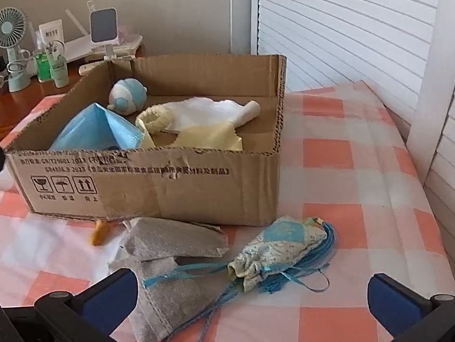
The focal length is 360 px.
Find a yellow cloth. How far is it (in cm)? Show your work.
Location: (219, 136)
Edges: (180, 132), (239, 137)
Apparent size = sqrt((239 - 180)^2 + (137 - 132)^2) = 59 px
True size ≈ 6.2 cm
Depth = focal length * true size / apparent size = 360 * 6.2 / 59 = 37.8 cm
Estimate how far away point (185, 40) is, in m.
0.99
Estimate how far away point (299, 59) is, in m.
0.76
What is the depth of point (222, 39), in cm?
102.2
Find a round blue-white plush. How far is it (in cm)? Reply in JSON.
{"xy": [128, 94], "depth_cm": 40.3}
